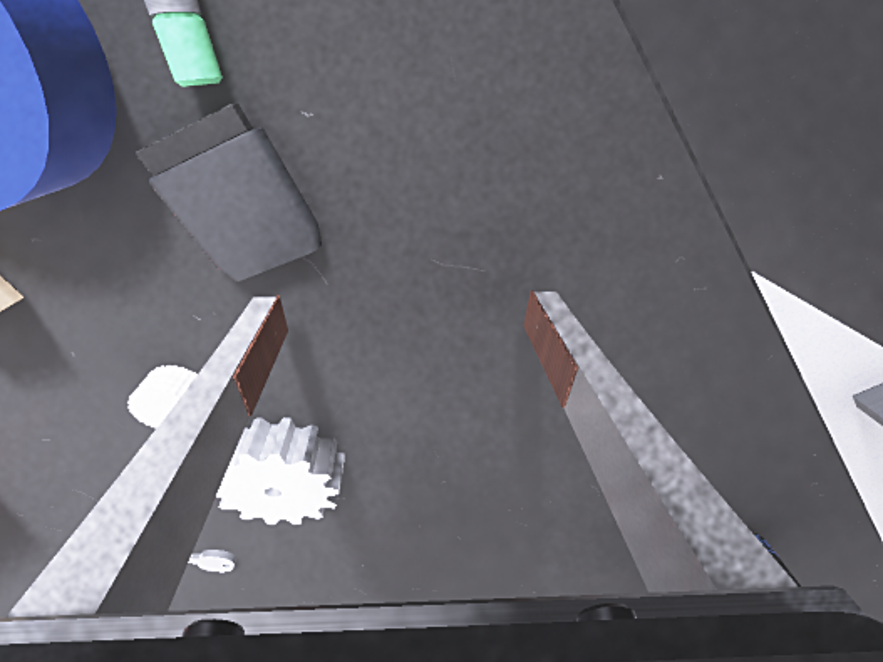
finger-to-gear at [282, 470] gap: 8.7 cm
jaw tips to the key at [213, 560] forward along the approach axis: 0.7 cm
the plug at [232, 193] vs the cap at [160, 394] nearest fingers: the plug
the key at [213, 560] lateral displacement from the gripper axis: left by 11.6 cm
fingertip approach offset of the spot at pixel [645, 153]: 1.0 cm
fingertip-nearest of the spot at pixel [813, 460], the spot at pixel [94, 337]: the spot at pixel [94, 337]
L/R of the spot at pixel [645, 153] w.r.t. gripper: right
